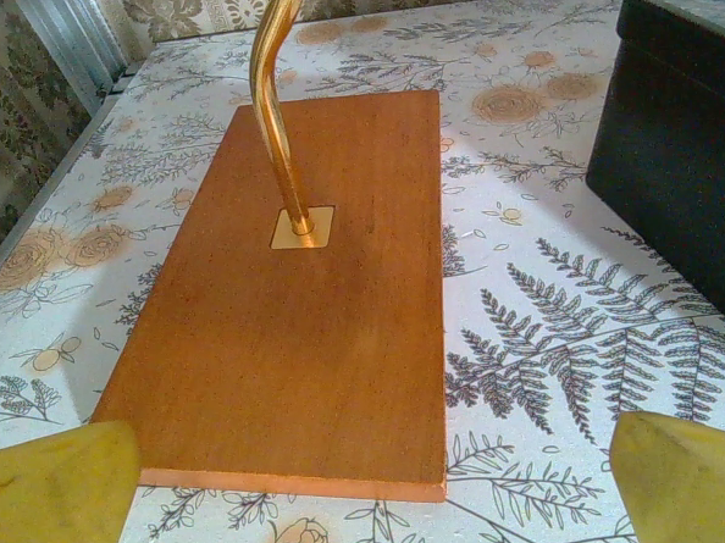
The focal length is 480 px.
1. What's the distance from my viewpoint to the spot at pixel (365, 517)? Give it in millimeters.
148
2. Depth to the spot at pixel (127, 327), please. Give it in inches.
8.3
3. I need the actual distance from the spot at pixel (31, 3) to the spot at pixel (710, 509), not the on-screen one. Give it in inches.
20.1
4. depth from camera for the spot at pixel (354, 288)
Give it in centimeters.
18.5
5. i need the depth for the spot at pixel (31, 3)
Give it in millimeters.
380
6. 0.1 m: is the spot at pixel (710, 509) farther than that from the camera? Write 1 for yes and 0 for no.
0
